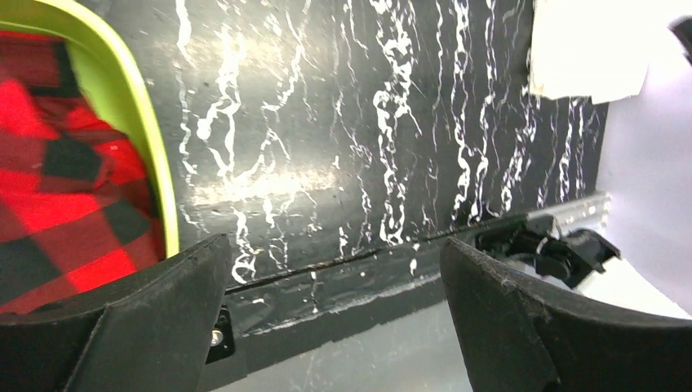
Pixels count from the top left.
please estimate depth for point [183, 65]
I need it in millimeters. Leave out the unit.
344
Is point [418, 120] nearer to the point the photo was taken from than point [171, 56]? Write 1 for yes and 0 for no.
0
how far is point [550, 257] from point [269, 142] in real life
I need it in millimeters. Leave out the unit.
458
